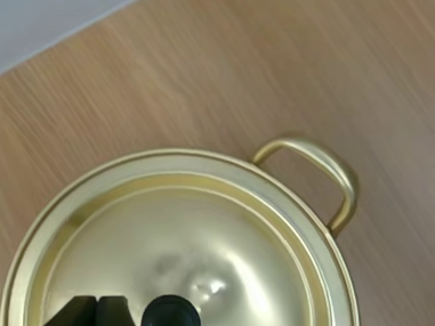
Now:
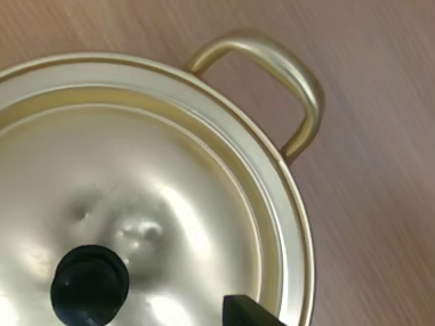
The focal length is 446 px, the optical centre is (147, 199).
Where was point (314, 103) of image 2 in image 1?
[350, 187]
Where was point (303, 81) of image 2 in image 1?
[340, 171]
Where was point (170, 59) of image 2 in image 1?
[238, 151]
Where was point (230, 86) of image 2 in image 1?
[288, 173]
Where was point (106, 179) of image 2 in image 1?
[184, 245]
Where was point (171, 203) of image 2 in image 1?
[235, 265]
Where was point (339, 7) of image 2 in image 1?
[384, 108]
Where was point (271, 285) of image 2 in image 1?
out of view
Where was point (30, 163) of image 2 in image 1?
[125, 230]
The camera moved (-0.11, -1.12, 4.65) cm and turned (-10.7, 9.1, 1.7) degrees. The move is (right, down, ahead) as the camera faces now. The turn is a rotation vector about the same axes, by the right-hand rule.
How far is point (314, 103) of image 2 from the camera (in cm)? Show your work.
Same point in image 1: (350, 187)
Lens distortion: small
With the camera's turn undone = (350, 187) rotated by (10.7, -9.1, -1.7) degrees = (271, 100)
Shift in x = 271 - 314 = -43 px
Pixels from centre = 271 - 147 = 124 px
Depth = (focal length * move right - pixels from centre * move ahead) / shift = (446 * (-0.11) - 124 * 4.65) / (-43) = (-49.06 - 576.6) / (-43) = -625.66 / (-43) = 14.6 cm
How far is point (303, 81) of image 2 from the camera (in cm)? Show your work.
Same point in image 1: (340, 171)
Lens distortion: small
With the camera's turn undone = (340, 171) rotated by (10.7, -9.1, -1.7) degrees = (263, 84)
Shift in x = 263 - 303 = -40 px
Pixels from centre = 263 - 147 = 116 px
Depth = (focal length * move right - pixels from centre * move ahead) / shift = (446 * (-0.11) - 116 * 4.65) / (-40) = (-49.06 - 539.4) / (-40) = -588.46 / (-40) = 14.7 cm
